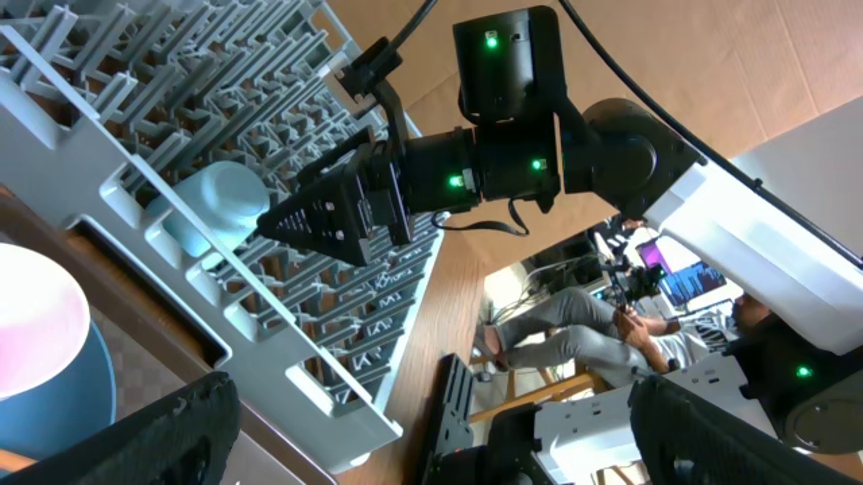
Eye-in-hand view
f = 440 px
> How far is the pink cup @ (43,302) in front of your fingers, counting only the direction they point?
118 mm
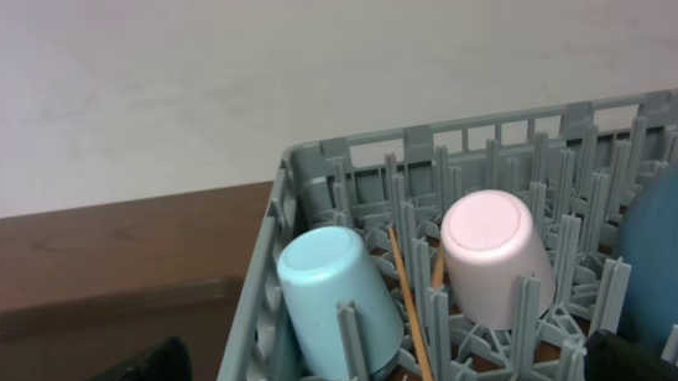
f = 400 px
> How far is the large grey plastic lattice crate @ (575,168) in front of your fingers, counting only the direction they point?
378 mm
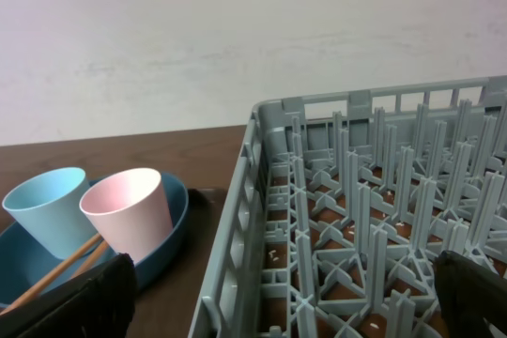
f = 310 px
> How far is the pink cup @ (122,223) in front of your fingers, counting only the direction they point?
143 mm
